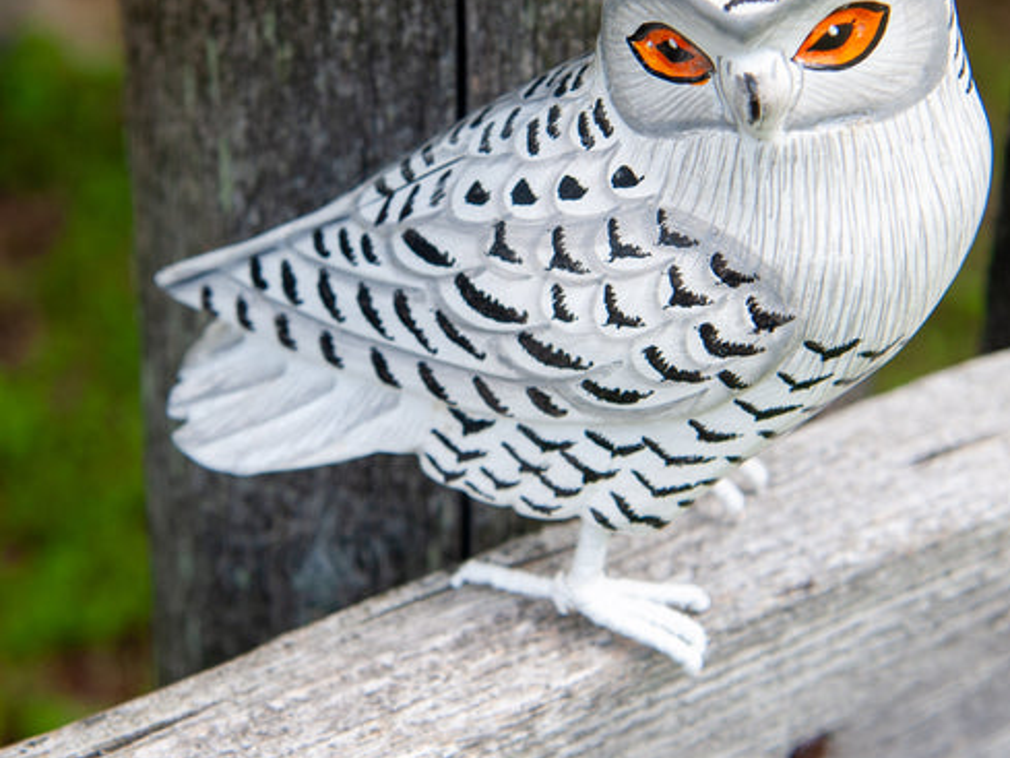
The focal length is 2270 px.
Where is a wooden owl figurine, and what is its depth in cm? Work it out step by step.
Location: (624, 248)
Edges: (228, 471), (953, 25)
Size in the image = sqrt((953 - 228)**2 + (471 - 25)**2) = 851 px
Real size ~ 11.5 cm
Distance = focal length * real size / size in the image = 2270 * 11.5 / 851 = 30.7 cm
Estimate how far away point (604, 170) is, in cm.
30.5
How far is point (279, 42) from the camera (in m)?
0.346
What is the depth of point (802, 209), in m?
0.296
